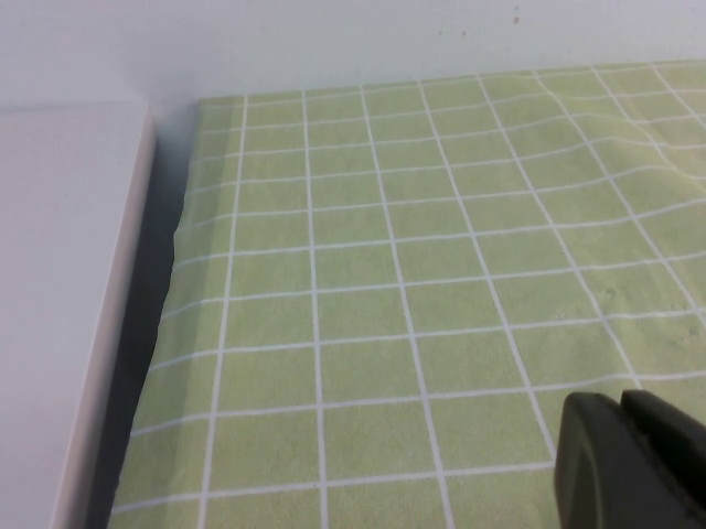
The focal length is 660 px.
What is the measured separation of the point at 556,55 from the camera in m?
0.61

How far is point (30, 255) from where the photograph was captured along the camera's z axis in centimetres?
44.3

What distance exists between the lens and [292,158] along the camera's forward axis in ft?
1.71

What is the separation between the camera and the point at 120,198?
492mm

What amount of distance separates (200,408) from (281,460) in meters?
0.05

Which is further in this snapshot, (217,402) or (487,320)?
(487,320)

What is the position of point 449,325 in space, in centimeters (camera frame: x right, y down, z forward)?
(5.6, 2.9, 37.2)

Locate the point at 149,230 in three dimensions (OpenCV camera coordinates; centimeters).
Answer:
(-18.3, -3.9, 61.4)

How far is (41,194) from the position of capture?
501mm

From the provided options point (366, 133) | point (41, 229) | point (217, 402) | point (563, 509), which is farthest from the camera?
point (366, 133)

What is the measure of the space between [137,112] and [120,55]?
0.161ft

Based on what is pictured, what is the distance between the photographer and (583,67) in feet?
2.01

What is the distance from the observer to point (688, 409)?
1.053ft

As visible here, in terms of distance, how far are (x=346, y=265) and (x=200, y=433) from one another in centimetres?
14.3

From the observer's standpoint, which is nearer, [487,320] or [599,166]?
[487,320]

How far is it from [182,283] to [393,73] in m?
0.31

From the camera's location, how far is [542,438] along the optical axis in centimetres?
31.3

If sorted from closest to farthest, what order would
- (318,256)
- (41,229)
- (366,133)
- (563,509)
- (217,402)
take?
(563,509)
(217,402)
(318,256)
(41,229)
(366,133)

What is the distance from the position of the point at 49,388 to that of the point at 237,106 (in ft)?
1.06

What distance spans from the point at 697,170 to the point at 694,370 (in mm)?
200

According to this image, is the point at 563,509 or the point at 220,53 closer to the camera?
the point at 563,509

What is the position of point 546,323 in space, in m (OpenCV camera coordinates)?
(0.109, 0.028, 0.369)

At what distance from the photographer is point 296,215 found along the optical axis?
1.513 ft
